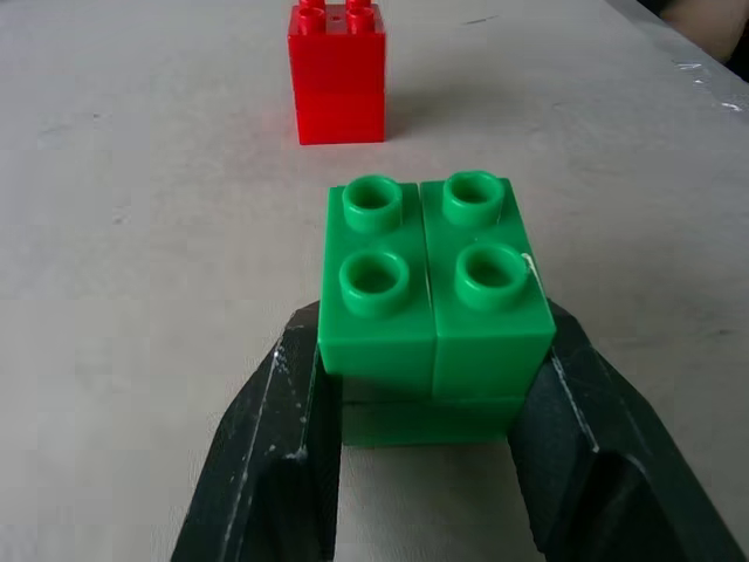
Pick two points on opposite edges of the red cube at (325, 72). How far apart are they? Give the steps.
Real size ≈ 3.2 cm
Endpoints: (291, 72), (384, 72)
Size in the image = 384 − 291 = 93 px
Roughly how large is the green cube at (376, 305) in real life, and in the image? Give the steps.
Real size ≈ 3.9 cm
Endpoints: (376, 176), (376, 401)
Size in the image = 401 − 176 = 225 px
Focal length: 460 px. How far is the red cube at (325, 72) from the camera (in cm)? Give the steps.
Depth = focal length × real size / size in the image = 460 × 3.2 / 93 = 15.8 cm
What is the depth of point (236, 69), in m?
0.218
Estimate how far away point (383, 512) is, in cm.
8.2
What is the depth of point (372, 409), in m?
0.079
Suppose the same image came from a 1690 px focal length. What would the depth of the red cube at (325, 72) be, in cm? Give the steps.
Depth = focal length × real size / size in the image = 1690 × 3.2 / 93 = 58.2 cm
